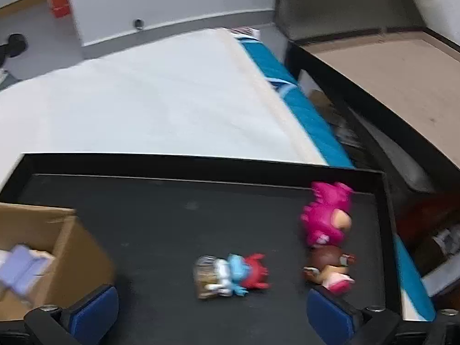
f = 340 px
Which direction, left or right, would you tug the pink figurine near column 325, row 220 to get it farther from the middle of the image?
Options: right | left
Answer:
right
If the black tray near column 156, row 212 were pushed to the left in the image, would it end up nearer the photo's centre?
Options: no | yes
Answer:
no
